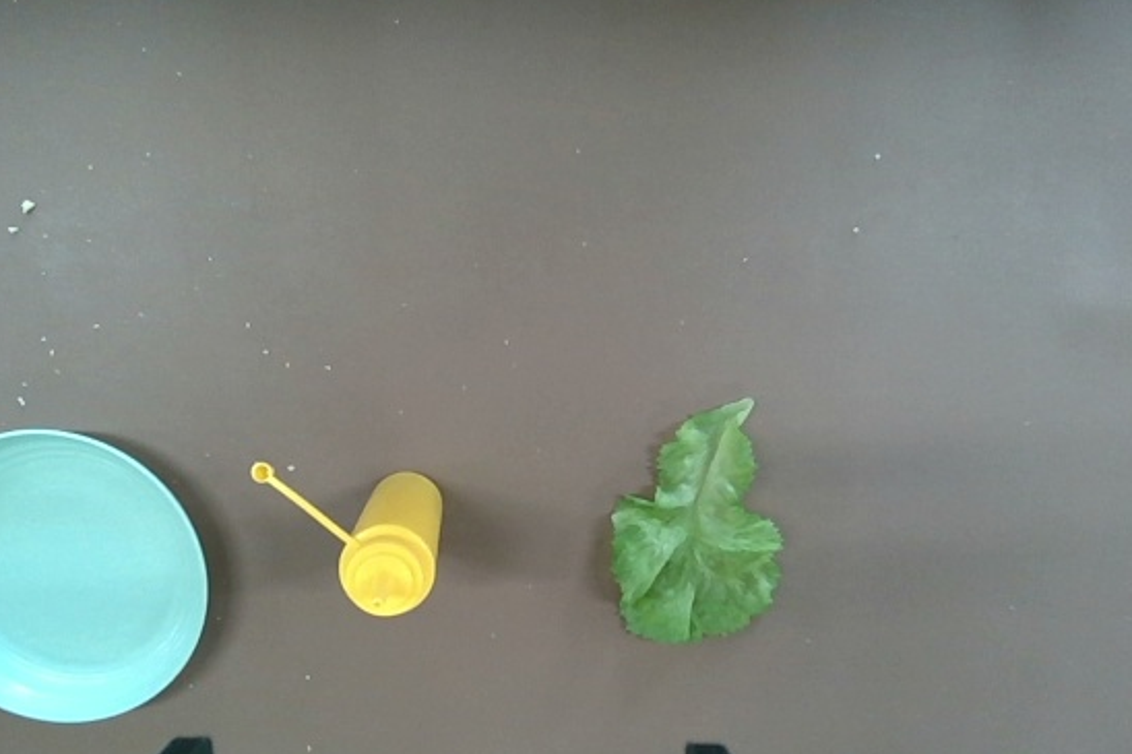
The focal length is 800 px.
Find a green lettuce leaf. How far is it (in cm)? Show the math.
Pixel: (695, 554)
Edge pixels: (673, 440), (714, 636)
Size in pixels = √((714 - 673)² + (636 - 440)²) = 200 px
Physical size ≈ 13.8 cm
Depth = focal length × physical size / size in pixels = 800 × 13.8 / 200 = 55.2 cm
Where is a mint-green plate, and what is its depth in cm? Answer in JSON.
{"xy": [52, 564], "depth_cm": 53.2}
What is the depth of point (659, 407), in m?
0.523
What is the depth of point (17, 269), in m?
0.502
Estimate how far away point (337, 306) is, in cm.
50.8
